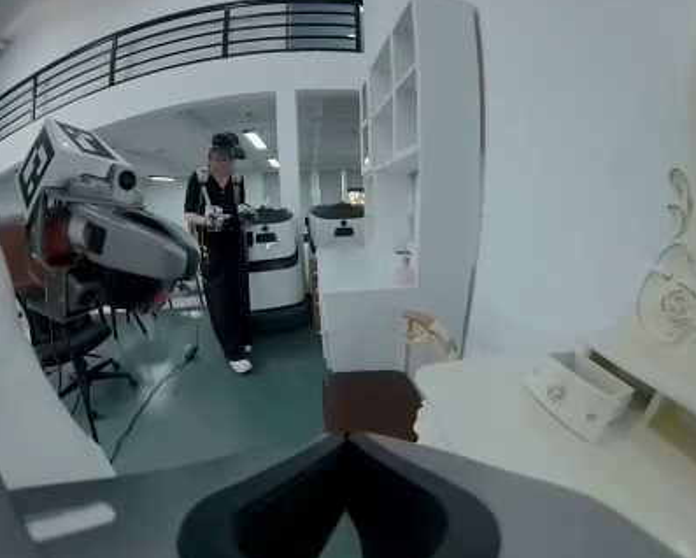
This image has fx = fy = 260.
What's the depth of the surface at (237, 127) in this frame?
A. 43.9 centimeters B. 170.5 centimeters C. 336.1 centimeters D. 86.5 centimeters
C. 336.1 centimeters
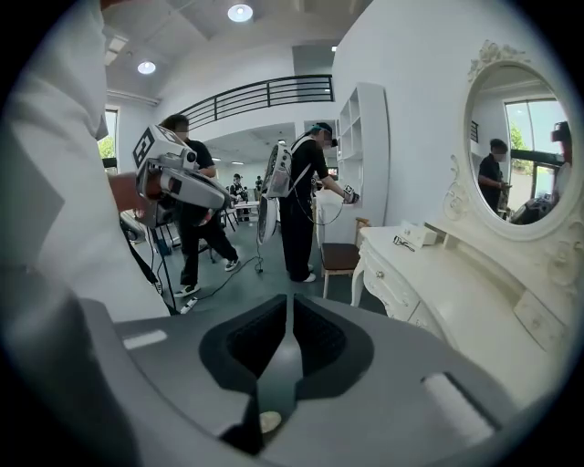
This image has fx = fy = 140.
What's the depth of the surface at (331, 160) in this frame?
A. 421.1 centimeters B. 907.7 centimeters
A. 421.1 centimeters
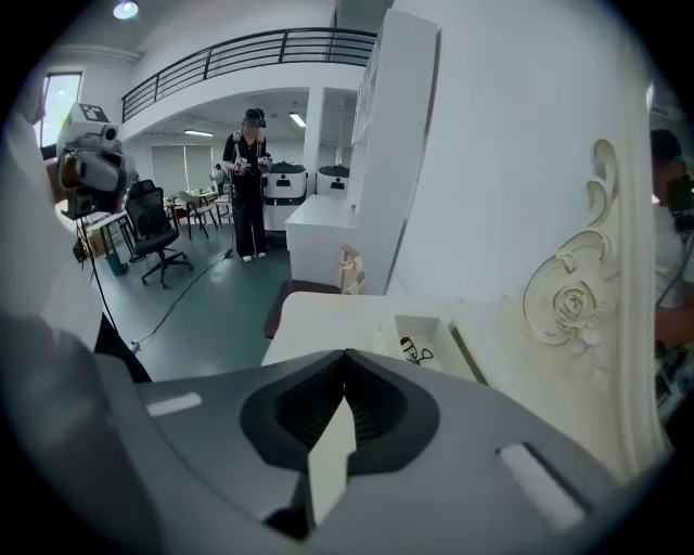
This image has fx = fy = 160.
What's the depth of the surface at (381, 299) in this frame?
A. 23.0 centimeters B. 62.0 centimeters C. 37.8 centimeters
C. 37.8 centimeters
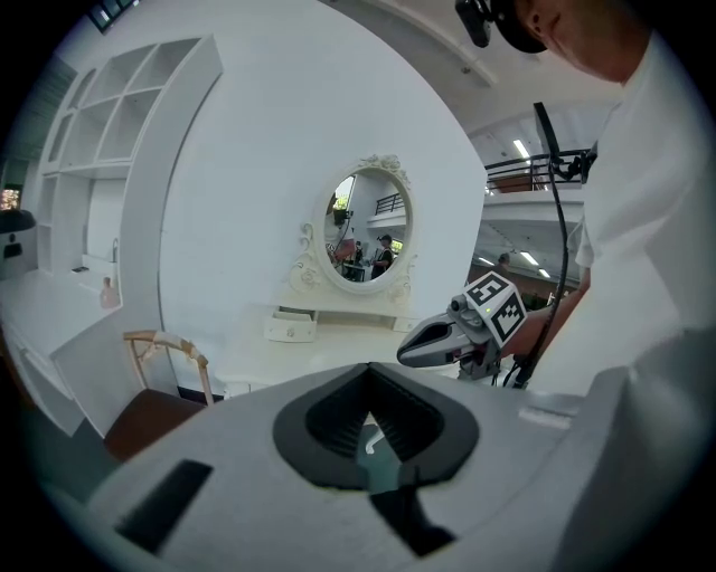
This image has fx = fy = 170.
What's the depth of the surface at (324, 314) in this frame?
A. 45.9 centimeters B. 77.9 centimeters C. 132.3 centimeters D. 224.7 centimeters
B. 77.9 centimeters
